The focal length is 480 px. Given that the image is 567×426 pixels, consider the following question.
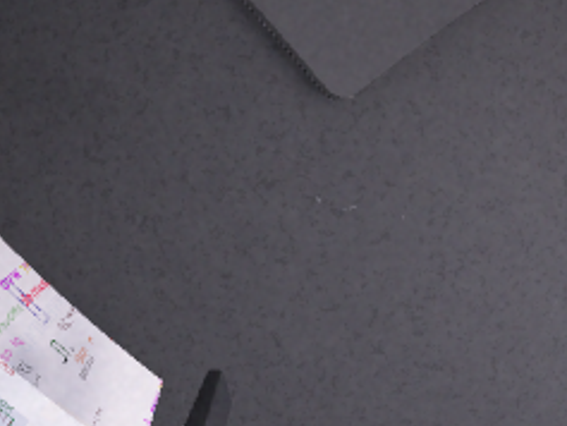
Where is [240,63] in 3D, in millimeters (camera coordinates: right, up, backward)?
(-20, 63, -197)

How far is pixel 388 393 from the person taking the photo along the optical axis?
0.239m

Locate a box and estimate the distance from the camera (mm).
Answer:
(3, 367), 157 mm

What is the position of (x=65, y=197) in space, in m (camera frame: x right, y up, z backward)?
(-0.101, 0.010, -0.208)

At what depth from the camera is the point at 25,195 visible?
0.207 meters

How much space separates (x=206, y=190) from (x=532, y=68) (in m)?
0.160

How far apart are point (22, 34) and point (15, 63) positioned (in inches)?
0.51

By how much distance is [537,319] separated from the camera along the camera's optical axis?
23.2 cm

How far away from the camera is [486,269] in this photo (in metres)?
0.223

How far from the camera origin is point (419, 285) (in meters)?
0.224

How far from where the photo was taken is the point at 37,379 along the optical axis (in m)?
0.165

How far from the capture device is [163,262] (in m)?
0.217

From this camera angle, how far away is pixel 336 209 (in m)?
0.214
